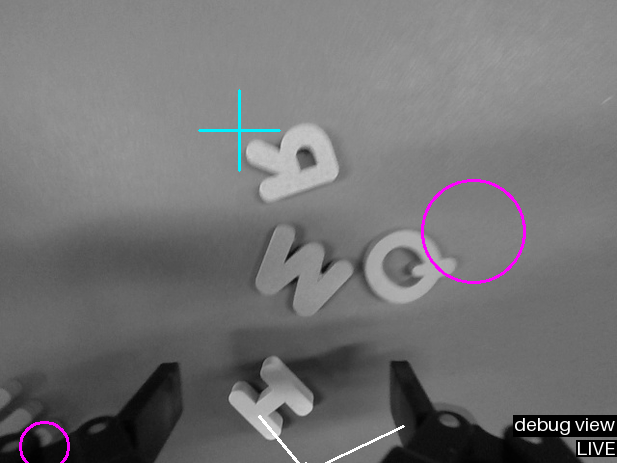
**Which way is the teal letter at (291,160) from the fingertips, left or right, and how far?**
0.003 metres to the right.

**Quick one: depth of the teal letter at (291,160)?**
About 0.153 metres.

